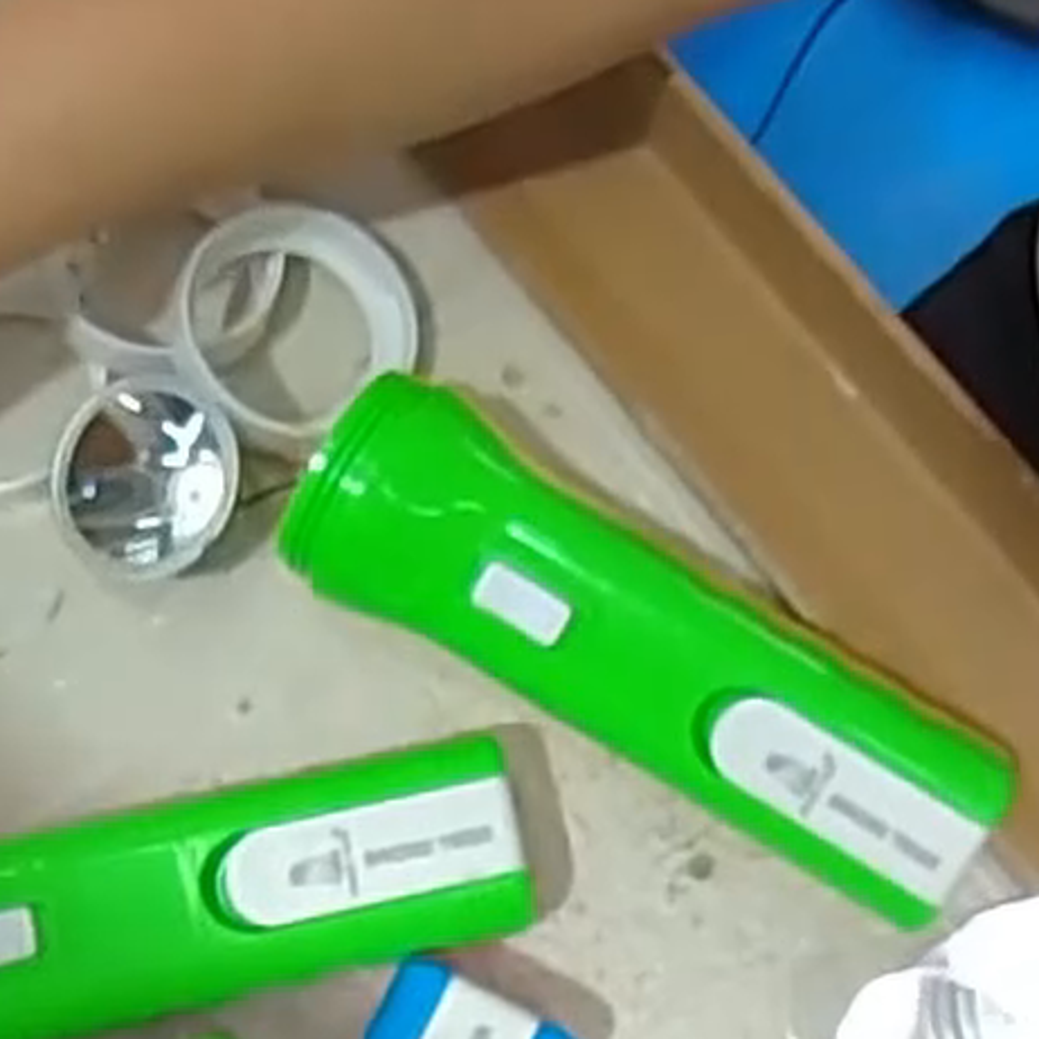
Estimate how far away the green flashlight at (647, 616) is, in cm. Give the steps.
Edge pixels: (314, 454), (985, 843)
True size ~ 16.5 cm
Size in pixels = sqrt((985 - 314)**2 + (843 - 454)**2) = 776 px
Focal length ~ 1760 px
Depth = focal length * true size / size in pixels = 1760 * 16.5 / 776 = 37.4 cm
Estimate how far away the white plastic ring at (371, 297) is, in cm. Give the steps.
Edge pixels: (171, 334), (422, 334)
True size ~ 5.7 cm
Size in pixels = 422 - 171 = 251 px
Depth = focal length * true size / size in pixels = 1760 * 5.7 / 251 = 40.0 cm
